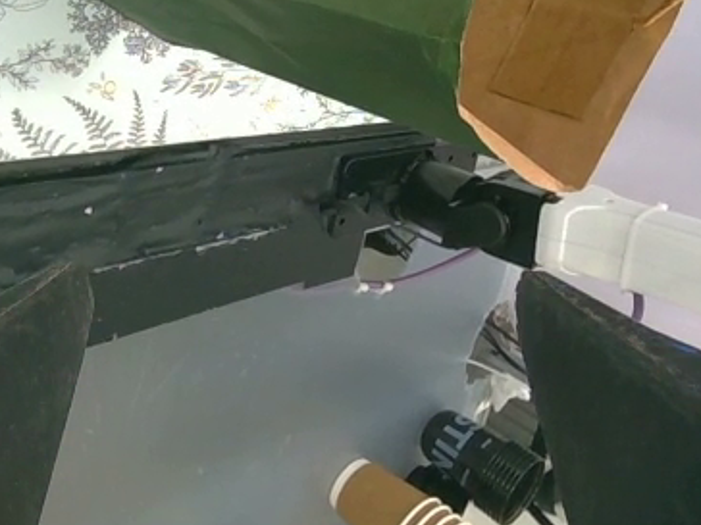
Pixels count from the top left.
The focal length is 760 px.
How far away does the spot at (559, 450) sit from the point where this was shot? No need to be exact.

about 0.13 metres

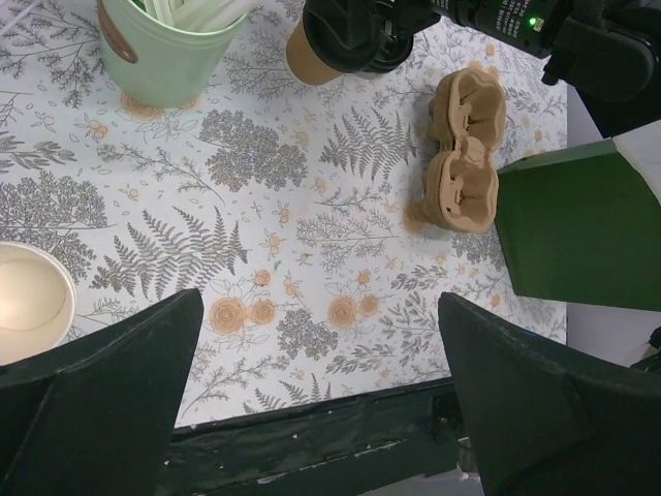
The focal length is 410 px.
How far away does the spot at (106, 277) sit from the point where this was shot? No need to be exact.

about 0.39 metres

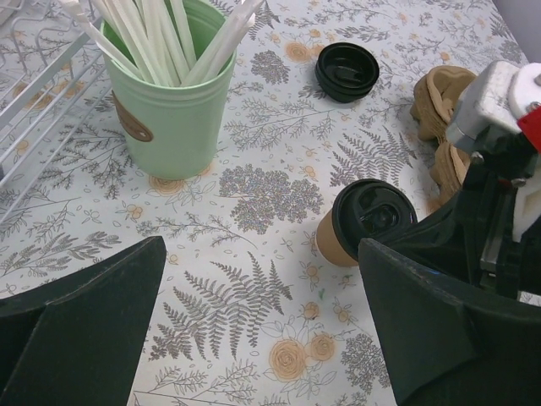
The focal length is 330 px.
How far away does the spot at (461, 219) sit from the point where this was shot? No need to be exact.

about 0.20 metres

